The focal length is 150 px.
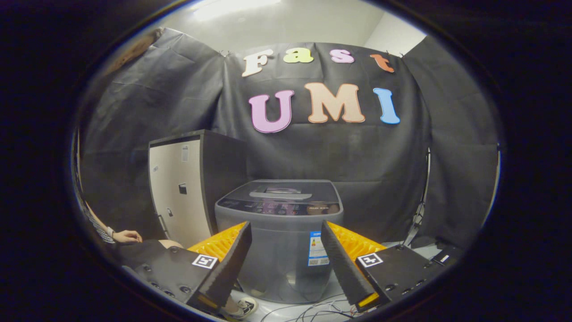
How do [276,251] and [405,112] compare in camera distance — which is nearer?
[276,251]

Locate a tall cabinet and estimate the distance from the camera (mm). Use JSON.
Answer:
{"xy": [187, 192], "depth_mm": 313}

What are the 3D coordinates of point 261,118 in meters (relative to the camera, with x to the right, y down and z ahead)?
(-0.147, -0.290, 0.725)

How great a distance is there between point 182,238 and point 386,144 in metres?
1.013

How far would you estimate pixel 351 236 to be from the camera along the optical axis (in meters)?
0.108

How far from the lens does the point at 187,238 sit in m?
0.316

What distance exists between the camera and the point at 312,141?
2.307 feet

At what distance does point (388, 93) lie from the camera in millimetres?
636

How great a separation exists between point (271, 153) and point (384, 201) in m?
0.688

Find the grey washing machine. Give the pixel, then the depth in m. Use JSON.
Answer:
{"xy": [279, 241], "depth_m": 0.255}

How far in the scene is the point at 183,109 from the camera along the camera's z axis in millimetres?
650

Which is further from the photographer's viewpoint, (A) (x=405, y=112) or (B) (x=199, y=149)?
(A) (x=405, y=112)

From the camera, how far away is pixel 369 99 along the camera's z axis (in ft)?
2.165

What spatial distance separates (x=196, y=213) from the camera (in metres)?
0.312

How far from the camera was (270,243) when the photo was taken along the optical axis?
257 mm

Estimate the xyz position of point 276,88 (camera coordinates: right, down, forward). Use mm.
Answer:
(-72, -507, 715)

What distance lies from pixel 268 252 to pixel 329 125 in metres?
0.666

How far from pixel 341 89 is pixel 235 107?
61.4 centimetres

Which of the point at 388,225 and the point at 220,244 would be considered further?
the point at 388,225
